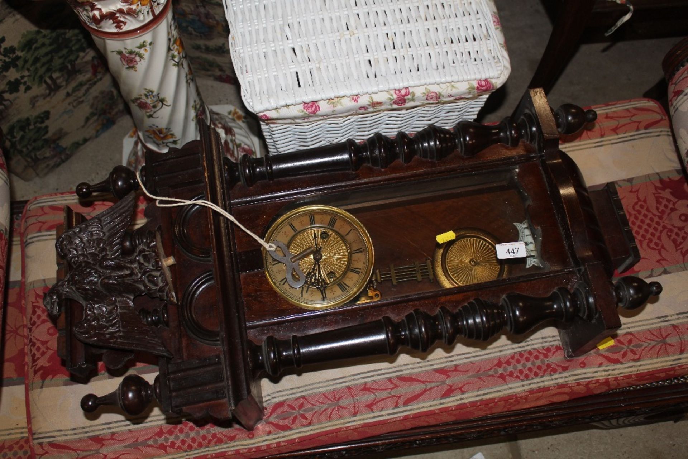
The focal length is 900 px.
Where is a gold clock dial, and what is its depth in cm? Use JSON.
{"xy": [320, 255], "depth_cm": 132.2}
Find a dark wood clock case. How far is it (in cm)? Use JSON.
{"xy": [400, 221], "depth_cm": 136.9}
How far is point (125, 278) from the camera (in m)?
1.261
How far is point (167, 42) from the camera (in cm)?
142.0
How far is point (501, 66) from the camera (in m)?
1.356
